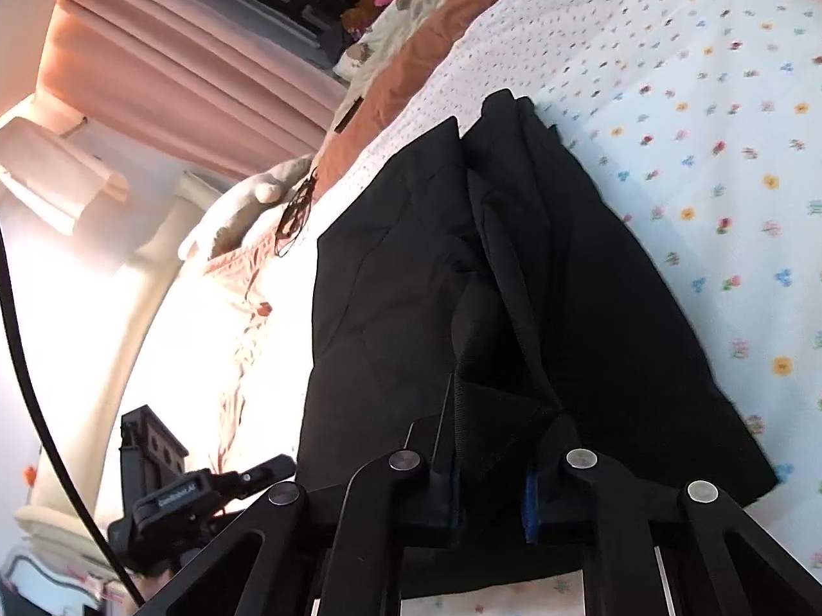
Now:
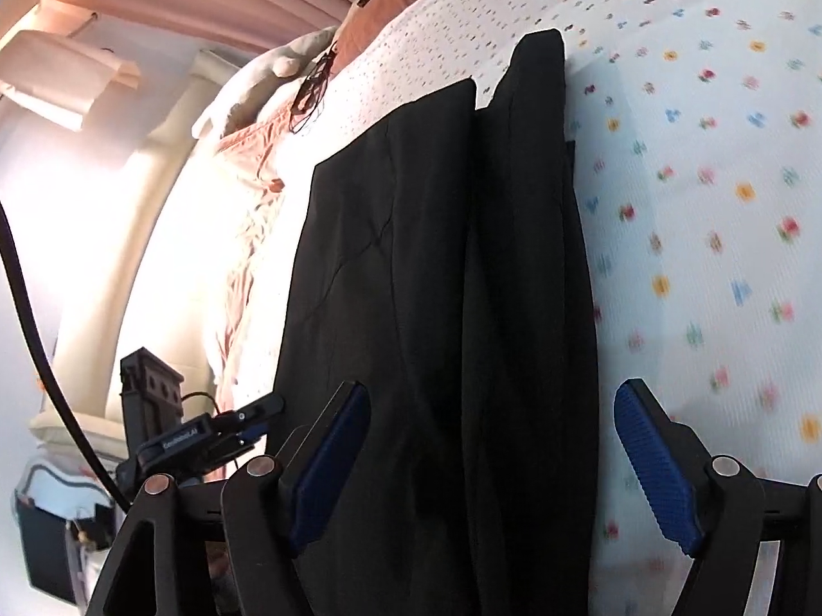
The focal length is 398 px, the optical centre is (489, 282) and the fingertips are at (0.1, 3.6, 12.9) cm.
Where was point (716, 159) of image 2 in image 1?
[662, 199]
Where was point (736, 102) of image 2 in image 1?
[672, 152]
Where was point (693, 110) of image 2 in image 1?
[640, 168]
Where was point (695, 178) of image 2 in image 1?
[649, 218]
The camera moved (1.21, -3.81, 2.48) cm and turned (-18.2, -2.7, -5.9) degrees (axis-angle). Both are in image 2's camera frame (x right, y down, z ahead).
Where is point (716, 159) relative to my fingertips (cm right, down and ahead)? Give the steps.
Match in image 1: (662, 199)
Lens distortion: too large to triangulate
Depth by eye ≈ 13.3 cm
Right of the camera ≈ 8.9 cm
Down from the camera ≈ -4.8 cm
From the fingertips = (right, down, depth) − fingertips = (8.9, -4.8, 13.3) − (0.1, 3.6, 12.9) = (8.8, -8.4, 0.4) cm
Would the fingertips close on that exact spot? no
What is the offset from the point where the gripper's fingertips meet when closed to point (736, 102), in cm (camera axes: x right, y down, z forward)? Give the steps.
Match in image 1: (672, 152)
Lens distortion: too large to triangulate
Depth by eye ≈ 13.0 cm
Right of the camera ≈ 10.3 cm
Down from the camera ≈ -7.5 cm
From the fingertips = (right, down, depth) − fingertips = (10.3, -7.5, 13.0) − (0.1, 3.6, 12.9) = (10.2, -11.1, 0.1) cm
Would the fingertips close on that exact spot? no
